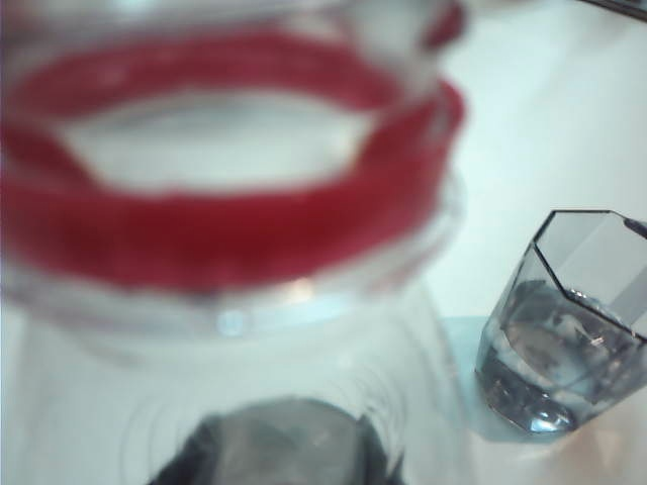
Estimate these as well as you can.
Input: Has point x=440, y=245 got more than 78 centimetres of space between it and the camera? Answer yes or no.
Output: no
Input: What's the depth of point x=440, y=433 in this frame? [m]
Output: approx. 0.242 metres
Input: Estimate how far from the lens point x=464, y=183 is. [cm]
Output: approx. 41.5 centimetres
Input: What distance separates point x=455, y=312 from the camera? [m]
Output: approx. 0.304 metres
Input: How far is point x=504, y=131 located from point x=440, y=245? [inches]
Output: approx. 8.4 inches
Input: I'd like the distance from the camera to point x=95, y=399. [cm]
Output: approx. 23.5 centimetres
